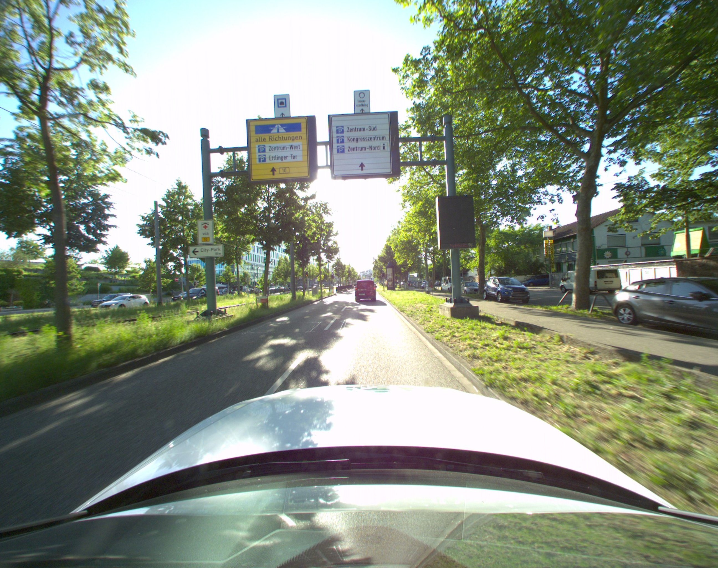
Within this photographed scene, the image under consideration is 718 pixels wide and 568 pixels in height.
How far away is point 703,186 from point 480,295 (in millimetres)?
12547

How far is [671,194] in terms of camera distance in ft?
52.5

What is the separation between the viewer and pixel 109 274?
4940 cm

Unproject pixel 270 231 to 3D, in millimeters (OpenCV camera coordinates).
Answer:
(-4467, -2423, 12859)

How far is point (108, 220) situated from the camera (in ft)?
54.5

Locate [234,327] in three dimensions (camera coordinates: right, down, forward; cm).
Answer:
(-435, 148, 900)

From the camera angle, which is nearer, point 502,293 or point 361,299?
point 502,293

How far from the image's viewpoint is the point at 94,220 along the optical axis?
51.6ft

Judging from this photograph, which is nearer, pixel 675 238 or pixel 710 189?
pixel 710 189

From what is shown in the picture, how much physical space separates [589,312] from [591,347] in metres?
6.74

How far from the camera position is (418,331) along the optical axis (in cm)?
829

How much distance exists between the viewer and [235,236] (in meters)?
14.1

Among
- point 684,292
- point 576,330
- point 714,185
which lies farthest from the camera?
point 714,185

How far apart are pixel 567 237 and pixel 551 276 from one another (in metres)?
8.69

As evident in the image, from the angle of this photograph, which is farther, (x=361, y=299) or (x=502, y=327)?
(x=361, y=299)

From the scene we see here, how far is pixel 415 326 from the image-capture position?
8989 mm

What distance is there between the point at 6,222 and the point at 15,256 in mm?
42954

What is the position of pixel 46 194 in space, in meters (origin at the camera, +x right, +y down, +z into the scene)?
(-6.18, -1.68, 5.23)

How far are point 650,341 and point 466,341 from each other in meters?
3.36

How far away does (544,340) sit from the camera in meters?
5.65

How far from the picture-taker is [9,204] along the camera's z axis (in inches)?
478

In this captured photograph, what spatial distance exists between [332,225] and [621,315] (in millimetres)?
12633

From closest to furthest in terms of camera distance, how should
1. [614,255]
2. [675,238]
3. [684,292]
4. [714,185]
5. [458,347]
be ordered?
[458,347] → [684,292] → [714,185] → [675,238] → [614,255]
